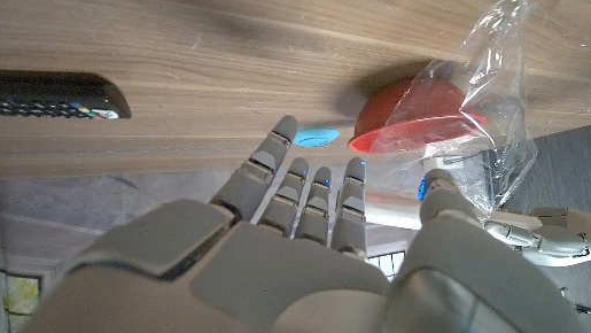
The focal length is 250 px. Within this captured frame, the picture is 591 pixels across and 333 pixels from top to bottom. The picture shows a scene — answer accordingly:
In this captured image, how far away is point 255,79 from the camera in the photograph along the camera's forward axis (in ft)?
0.853

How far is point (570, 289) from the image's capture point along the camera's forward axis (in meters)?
1.447

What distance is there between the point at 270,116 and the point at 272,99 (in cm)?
5.5

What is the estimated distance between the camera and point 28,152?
44.6 centimetres

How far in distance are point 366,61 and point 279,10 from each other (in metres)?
0.100

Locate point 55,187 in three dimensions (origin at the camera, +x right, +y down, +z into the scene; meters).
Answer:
(-0.546, 0.048, 0.664)

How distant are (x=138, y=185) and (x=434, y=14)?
0.736 m

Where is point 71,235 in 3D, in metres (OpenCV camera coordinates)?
(-0.512, 0.152, 0.656)

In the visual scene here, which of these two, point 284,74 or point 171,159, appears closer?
point 284,74

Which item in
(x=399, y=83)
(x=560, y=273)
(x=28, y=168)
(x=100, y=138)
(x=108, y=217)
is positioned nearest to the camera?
(x=399, y=83)

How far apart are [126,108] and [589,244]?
1.861ft

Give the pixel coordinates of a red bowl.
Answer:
[405,124]

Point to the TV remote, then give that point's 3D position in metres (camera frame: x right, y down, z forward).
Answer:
(36, 94), at (-0.197, -0.050, 0.227)

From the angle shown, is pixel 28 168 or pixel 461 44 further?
pixel 28 168

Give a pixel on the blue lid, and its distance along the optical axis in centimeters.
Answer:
(317,138), 46.3 centimeters

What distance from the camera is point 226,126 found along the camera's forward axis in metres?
0.393

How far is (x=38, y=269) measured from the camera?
638mm

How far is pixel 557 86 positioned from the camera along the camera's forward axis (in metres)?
0.324

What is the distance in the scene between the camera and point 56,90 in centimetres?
23.1

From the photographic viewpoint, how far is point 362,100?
1.081 feet
